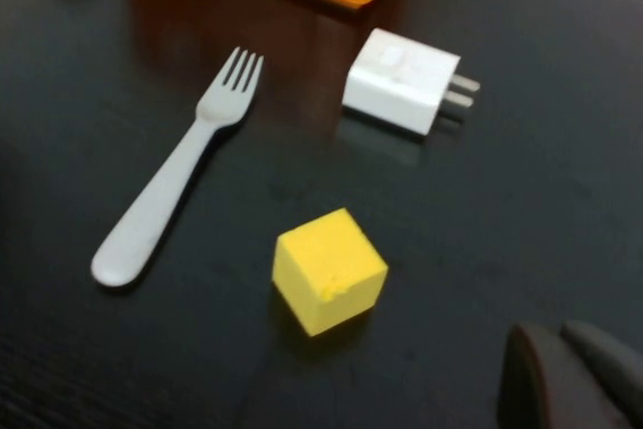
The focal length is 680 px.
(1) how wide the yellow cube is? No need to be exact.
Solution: 5 centimeters or so.
